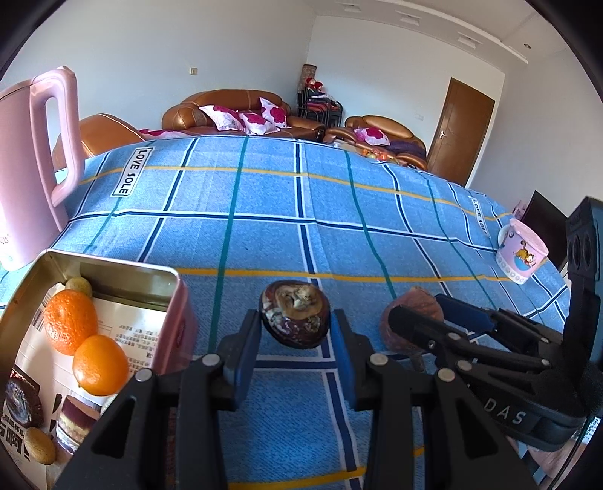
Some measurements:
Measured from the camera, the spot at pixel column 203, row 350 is 13.4 centimetres away.
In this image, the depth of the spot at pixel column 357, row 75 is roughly 299.2 centimetres.
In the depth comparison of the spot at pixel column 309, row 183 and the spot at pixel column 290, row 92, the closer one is the spot at pixel column 309, row 183.
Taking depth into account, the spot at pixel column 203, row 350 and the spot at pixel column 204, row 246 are 10.2 centimetres apart.
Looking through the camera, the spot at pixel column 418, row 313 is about 12.0 centimetres away.
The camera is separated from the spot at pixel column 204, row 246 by 20.3 centimetres.
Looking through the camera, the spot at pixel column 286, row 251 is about 21.7 centimetres away.
